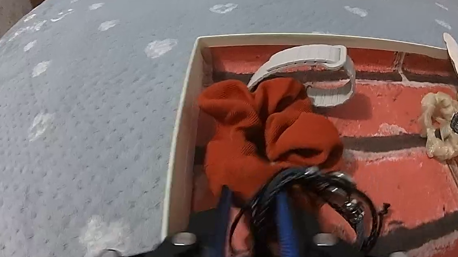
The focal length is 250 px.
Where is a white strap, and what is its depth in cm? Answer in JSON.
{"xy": [331, 57], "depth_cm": 15.4}
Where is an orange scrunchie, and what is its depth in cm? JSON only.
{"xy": [268, 130], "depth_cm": 14.3}
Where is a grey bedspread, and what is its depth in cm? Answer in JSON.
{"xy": [50, 146], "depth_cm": 17.2}
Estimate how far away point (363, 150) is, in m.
0.169
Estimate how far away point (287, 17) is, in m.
0.306
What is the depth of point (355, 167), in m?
0.161
